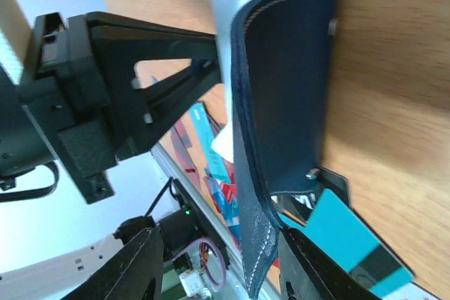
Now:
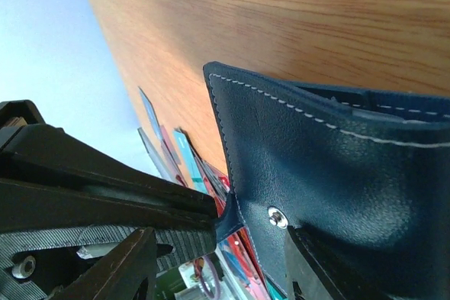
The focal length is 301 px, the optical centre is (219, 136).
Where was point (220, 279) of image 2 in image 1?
[227, 266]
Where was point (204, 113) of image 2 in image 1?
hidden
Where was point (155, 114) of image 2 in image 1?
hidden
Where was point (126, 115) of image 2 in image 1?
hidden
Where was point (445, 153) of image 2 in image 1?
on the gripper
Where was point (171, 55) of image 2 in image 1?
[197, 18]
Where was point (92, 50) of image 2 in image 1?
hidden
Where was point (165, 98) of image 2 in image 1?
hidden
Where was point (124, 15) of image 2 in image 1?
[147, 0]
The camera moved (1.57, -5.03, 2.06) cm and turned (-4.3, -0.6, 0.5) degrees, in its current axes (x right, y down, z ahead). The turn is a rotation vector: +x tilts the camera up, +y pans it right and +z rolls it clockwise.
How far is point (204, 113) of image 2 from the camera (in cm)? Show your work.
In image 1: hidden, so can't triangulate
Depth by eye: about 18.4 cm
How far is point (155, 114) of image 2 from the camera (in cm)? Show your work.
In image 1: hidden, so can't triangulate
Depth by eye: about 37.1 cm
